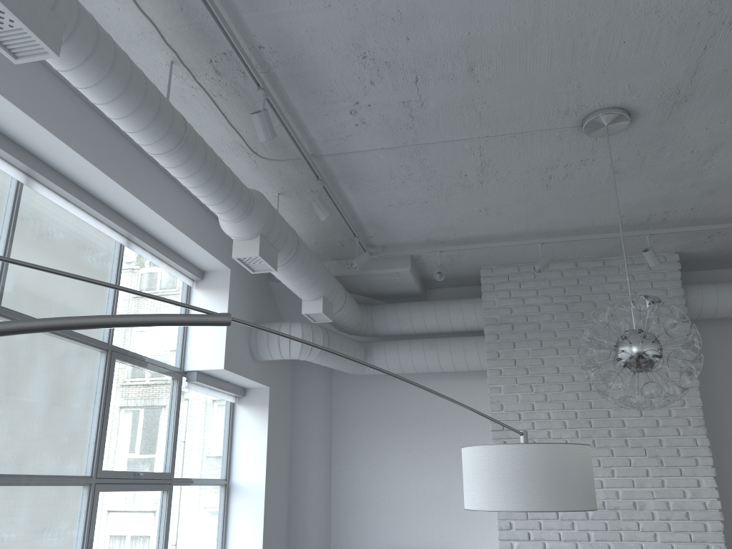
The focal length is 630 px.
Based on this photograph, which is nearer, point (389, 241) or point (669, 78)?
point (669, 78)

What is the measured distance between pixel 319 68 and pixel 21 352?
18691mm

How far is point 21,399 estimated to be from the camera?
19.1 meters

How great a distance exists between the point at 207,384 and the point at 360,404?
5.96 ft

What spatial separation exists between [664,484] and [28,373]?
19279 mm

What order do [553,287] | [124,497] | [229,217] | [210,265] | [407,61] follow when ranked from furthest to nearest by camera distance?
[124,497]
[553,287]
[210,265]
[229,217]
[407,61]

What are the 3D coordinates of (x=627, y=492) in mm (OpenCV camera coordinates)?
(2026, 1688, 4915)

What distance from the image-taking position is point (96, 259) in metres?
21.4

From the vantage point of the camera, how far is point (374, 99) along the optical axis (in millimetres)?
3250

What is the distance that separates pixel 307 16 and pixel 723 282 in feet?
14.5

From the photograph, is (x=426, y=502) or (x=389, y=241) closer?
(x=389, y=241)

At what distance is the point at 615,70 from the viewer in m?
3.03

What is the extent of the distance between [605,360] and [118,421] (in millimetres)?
33734

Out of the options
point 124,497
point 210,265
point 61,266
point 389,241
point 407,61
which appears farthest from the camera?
point 124,497

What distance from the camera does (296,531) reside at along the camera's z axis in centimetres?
568

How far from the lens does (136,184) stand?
12.1 feet

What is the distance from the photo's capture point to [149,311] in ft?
119

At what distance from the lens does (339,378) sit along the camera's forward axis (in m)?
6.32

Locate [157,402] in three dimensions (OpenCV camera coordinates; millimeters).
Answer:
(-11107, 6839, 33789)

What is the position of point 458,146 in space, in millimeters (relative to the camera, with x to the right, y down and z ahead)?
(541, -750, 3704)

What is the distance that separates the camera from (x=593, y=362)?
2969mm

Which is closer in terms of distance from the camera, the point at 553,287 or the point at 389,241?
the point at 389,241

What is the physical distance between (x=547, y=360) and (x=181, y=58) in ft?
12.5
